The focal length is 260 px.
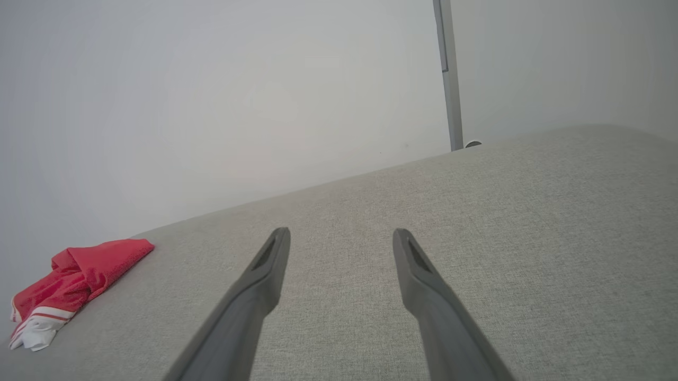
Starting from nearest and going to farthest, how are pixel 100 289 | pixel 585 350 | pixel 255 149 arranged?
pixel 585 350
pixel 100 289
pixel 255 149

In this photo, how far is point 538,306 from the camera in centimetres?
18.2

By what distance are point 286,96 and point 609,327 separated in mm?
601

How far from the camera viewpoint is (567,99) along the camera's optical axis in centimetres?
55.9

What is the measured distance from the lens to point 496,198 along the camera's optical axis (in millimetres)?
285

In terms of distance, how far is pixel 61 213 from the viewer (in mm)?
826

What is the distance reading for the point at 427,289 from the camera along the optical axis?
0.073m

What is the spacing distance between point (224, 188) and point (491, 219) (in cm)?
66.8

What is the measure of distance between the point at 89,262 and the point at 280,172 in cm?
41.5

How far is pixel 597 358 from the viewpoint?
14.8 centimetres

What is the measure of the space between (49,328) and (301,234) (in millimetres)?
383

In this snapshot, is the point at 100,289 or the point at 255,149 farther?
the point at 255,149

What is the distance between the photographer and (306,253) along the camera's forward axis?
301 mm

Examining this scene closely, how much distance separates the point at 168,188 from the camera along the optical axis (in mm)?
743

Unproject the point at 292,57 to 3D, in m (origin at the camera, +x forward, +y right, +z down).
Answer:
(0.546, -0.096, -0.277)

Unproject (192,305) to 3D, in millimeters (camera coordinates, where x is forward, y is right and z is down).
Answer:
(293, -166, 131)

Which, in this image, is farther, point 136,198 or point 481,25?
point 136,198
